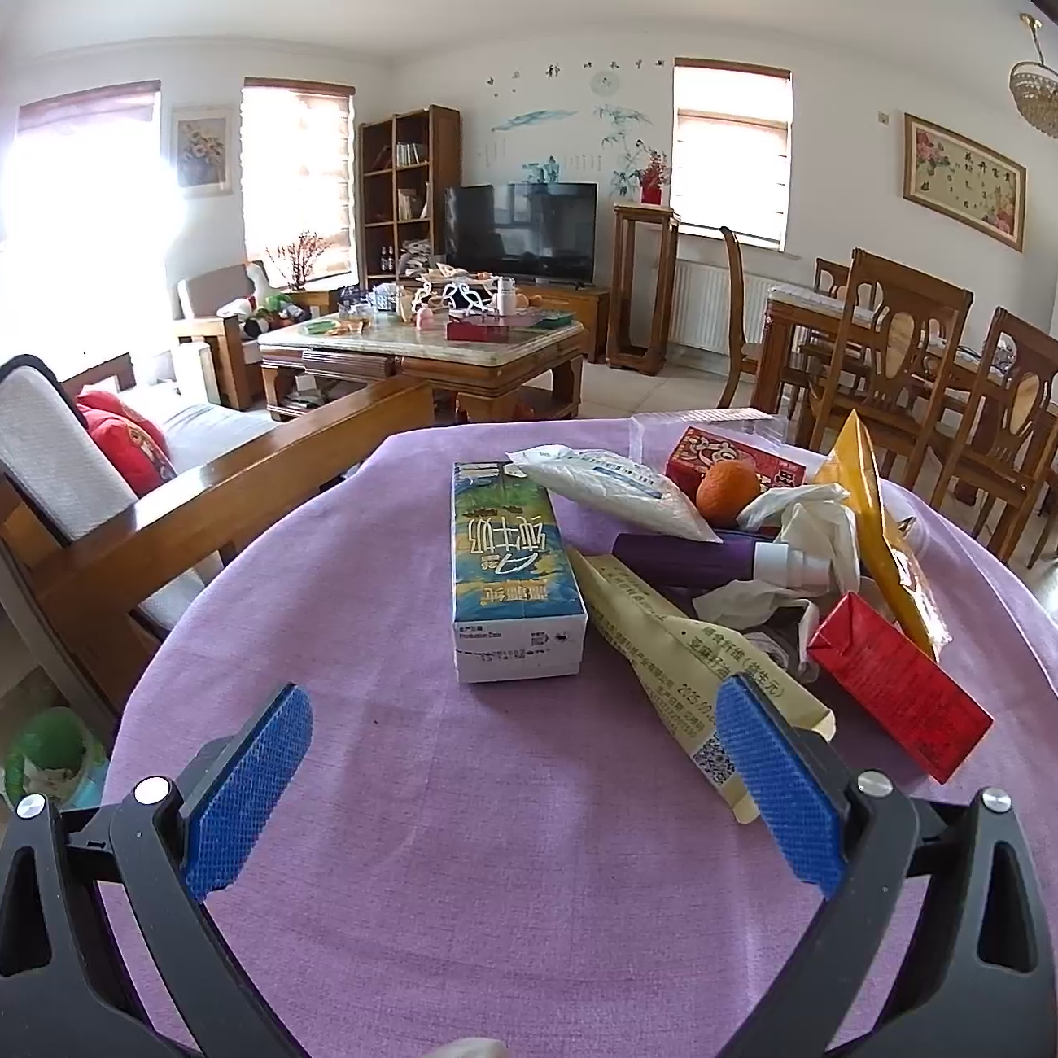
Operator: Swinging the camera to the right, is the purple tube lost from view later or earlier than the middle of the current shot?
A. later
B. earlier
Robot: A. later
Operator: Assuming x increases rightward, does the cream wrapper have a smaller x-coordinate than the image's centre pixel?
A. yes
B. no
Robot: B. no
